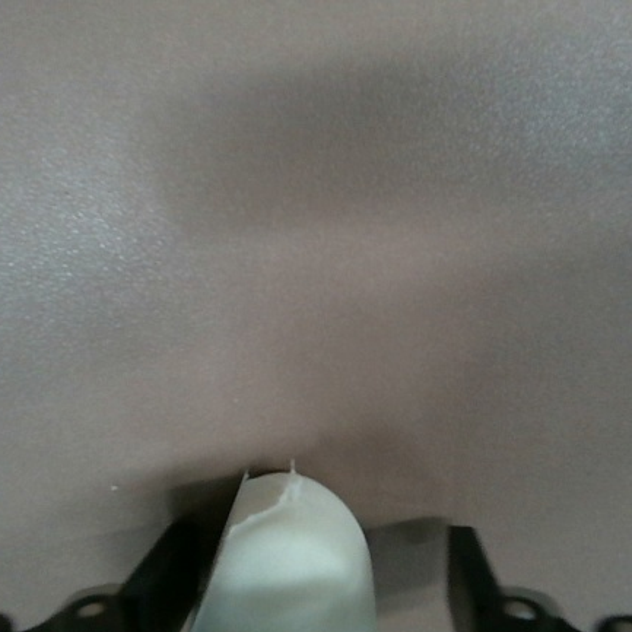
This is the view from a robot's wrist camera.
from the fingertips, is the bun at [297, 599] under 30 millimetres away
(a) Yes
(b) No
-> (b)
